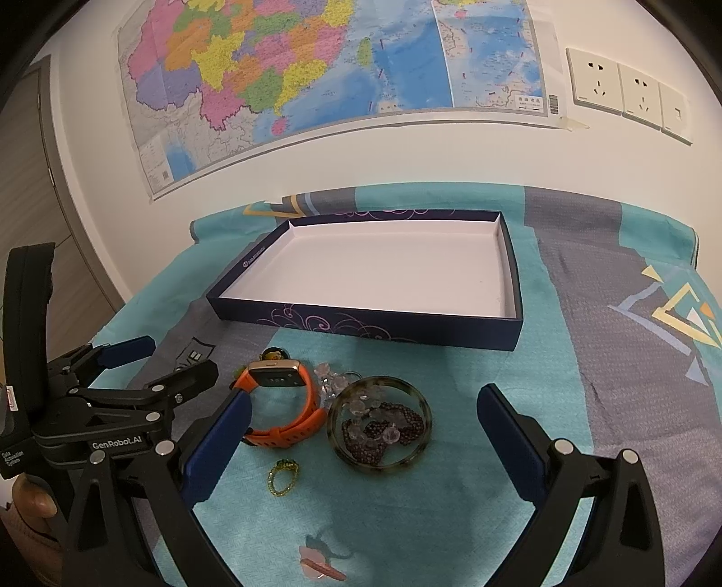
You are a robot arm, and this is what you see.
what depth is the orange watch at pixel (312, 393) at
(Unit: centimeters)
Answer:
17.1 cm
Estimate the distance from the camera to the shallow navy box at pixel (361, 323). (Unit: centimeters)
Answer:
21.0 cm
Do you think the surface at (397, 366) or the surface at (401, 155) is closer to the camera?
Answer:
the surface at (397, 366)
i need the depth for the surface at (549, 387)
(Unit: centimeters)
Answer:
14.9 cm
Report the depth value at the surface at (382, 450). (Unit: centimeters)
Answer:
14.4 cm
What's the depth to the surface at (232, 210), in centimeters?
Answer:
50.7 cm
Is the surface at (196, 191) in front of the surface at (473, 194), as seen from the camera? Yes or no?
Answer:
no
